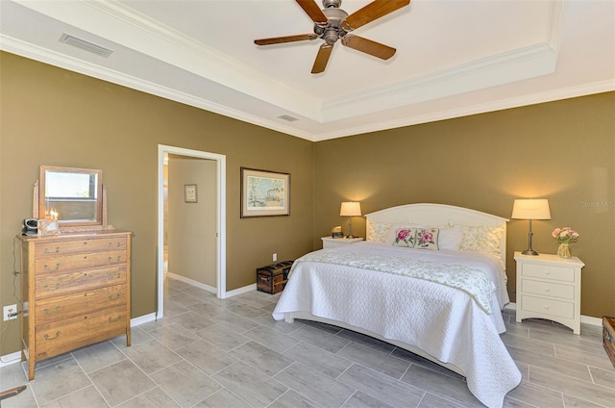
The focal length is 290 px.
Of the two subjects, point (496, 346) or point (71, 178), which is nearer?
point (496, 346)

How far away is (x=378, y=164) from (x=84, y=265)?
4271mm

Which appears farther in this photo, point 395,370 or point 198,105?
point 198,105

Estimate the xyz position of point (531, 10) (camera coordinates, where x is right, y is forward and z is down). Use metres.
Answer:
(1.91, 2.43, -1.64)

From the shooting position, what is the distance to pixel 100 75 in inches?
116

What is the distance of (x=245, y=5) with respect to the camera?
7.91 feet

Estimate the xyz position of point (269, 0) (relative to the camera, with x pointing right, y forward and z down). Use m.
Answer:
(-0.31, 2.37, -1.68)

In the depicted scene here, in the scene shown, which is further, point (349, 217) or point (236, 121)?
point (349, 217)

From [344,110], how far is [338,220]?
6.80ft

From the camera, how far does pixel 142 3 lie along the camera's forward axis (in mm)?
2377

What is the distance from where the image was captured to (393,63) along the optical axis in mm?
3369

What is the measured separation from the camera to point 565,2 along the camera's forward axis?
206 cm

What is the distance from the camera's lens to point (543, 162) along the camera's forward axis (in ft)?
11.9

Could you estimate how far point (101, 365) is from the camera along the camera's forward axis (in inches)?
97.5

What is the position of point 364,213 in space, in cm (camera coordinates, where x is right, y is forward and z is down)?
(104, 520, 17)

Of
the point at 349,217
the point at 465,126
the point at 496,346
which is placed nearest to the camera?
the point at 496,346

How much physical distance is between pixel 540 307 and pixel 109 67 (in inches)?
209

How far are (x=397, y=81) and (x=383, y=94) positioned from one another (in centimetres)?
30

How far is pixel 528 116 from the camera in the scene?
3703 millimetres

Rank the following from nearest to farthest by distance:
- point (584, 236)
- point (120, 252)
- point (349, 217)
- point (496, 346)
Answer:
1. point (496, 346)
2. point (120, 252)
3. point (584, 236)
4. point (349, 217)

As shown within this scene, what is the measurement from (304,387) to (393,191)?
3472 millimetres

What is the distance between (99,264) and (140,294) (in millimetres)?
890

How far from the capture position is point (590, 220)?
3338 mm
